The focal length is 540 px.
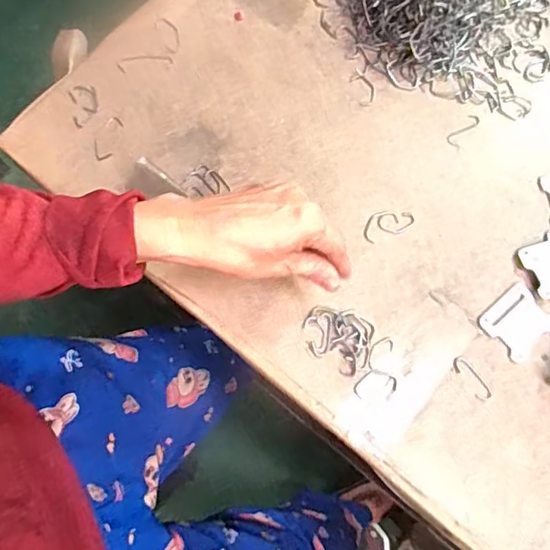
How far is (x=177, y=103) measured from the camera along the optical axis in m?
0.476

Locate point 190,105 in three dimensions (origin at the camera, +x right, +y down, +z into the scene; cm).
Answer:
(-7.7, -15.4, 47.6)

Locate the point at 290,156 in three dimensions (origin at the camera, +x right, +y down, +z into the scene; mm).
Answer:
(13, -105, 471)

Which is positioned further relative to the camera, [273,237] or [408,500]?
[408,500]

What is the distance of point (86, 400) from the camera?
49.7 cm

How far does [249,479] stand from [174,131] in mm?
930

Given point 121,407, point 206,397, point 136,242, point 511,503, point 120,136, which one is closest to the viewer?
point 136,242

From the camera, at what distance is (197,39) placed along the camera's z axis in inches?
19.26

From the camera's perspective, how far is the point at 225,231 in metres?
0.335

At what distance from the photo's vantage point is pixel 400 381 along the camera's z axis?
433mm

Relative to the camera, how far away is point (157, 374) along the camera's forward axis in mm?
578

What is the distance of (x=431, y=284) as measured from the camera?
45.3cm

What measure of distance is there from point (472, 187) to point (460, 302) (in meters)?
0.103

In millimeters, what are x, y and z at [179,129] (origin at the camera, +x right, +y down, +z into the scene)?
(-85, -130, 472)

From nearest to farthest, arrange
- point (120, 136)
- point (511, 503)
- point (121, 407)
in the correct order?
point (511, 503) < point (120, 136) < point (121, 407)

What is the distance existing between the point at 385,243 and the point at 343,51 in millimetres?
189

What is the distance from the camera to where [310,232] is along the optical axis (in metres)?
0.348

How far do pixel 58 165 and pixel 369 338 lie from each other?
299 mm

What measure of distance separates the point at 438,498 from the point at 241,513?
412 mm

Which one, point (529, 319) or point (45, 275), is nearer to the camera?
point (45, 275)

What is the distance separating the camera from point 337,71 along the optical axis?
0.491 m

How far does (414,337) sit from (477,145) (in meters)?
0.184

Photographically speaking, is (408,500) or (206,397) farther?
(206,397)
